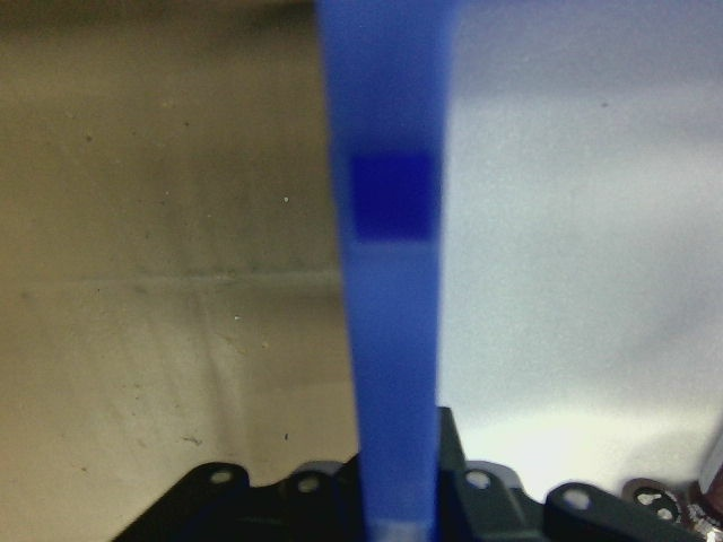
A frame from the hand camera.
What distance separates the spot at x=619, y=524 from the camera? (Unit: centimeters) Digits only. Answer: 9.7
